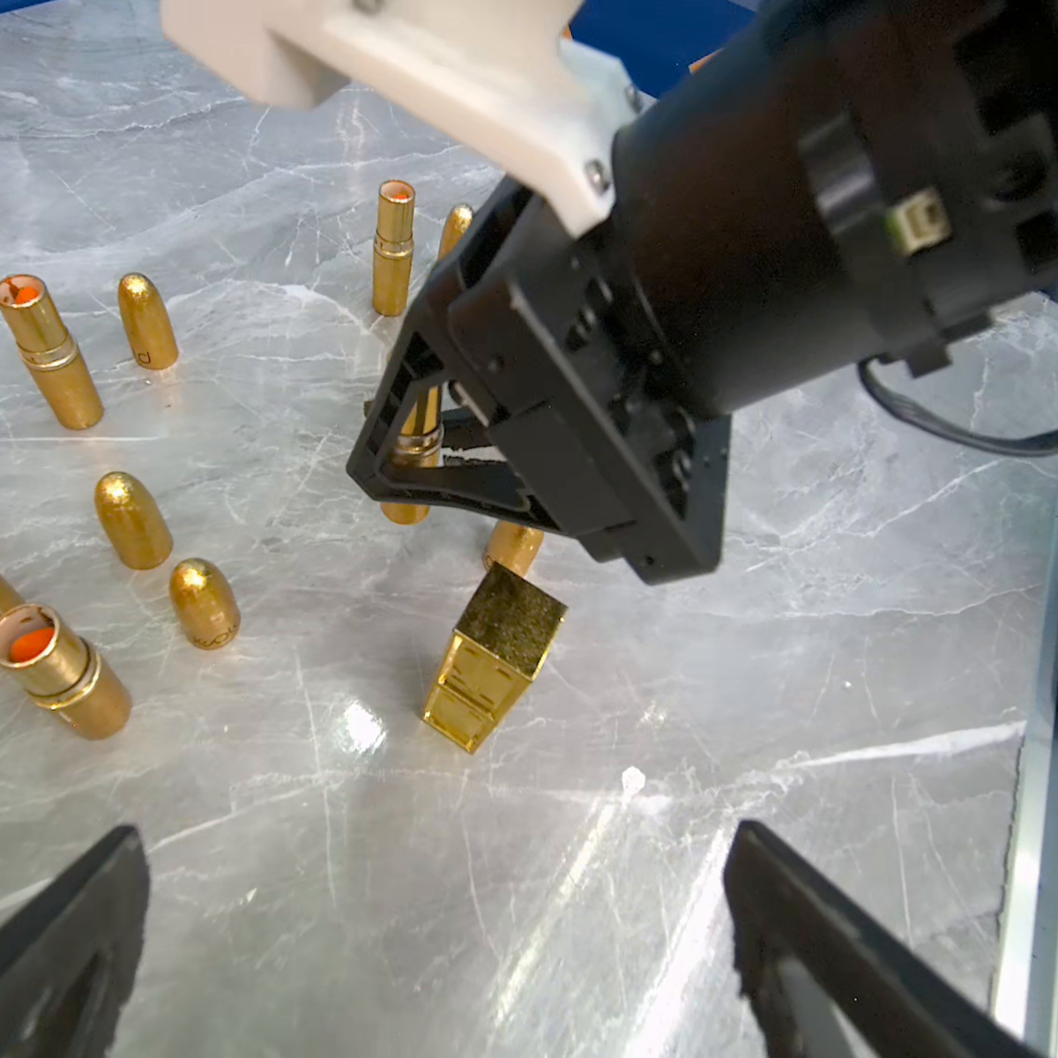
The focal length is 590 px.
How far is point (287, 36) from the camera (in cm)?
10.0
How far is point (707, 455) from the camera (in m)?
0.121
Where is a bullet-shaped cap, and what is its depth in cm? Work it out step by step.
Location: (127, 509)
Endpoints: (108, 474), (155, 567)
Size in the image = √((155 − 108)² + (567 − 474)²) = 104 px
Physical size ≈ 3.8 cm
Distance = focal length × physical size / size in the image = 590 × 3.8 / 104 = 21.6 cm
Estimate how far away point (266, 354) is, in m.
0.286
